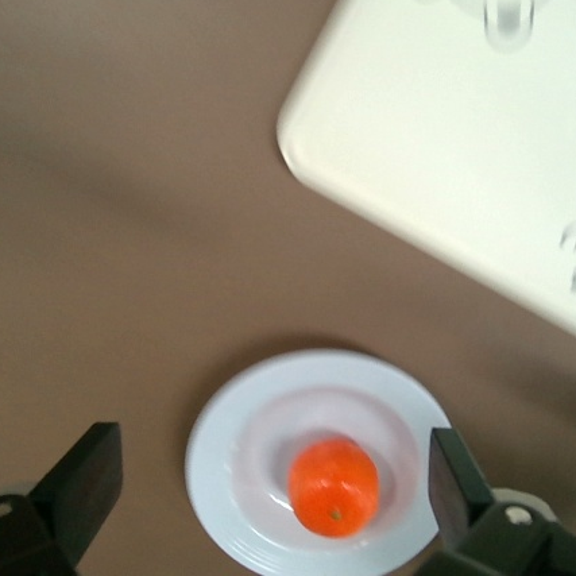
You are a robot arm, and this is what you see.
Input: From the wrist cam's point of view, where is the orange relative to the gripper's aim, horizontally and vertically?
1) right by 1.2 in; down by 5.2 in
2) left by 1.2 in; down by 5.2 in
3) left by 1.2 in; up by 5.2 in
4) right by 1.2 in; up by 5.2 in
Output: 1
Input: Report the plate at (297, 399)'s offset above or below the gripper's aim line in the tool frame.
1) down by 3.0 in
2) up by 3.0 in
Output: 1
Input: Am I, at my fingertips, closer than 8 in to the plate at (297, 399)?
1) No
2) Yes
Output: 1
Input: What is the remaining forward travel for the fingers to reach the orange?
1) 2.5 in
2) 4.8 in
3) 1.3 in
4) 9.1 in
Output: 4
